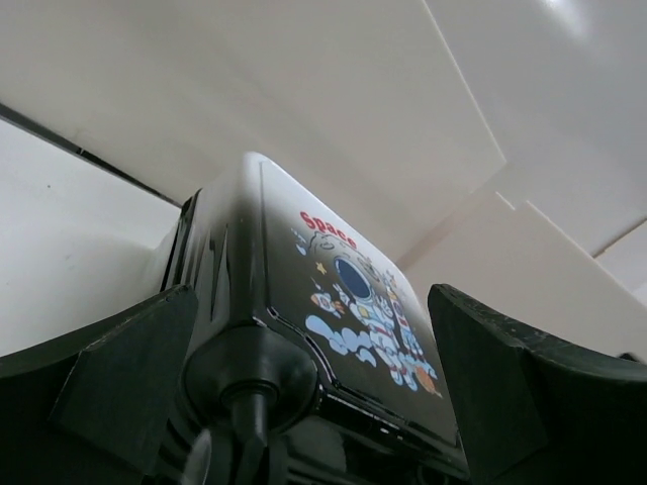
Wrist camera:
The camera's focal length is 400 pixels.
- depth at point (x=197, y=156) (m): 0.700
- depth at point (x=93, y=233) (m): 0.525
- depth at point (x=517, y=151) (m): 0.934
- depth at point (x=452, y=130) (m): 0.829
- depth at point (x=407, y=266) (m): 1.100
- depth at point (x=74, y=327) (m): 0.422
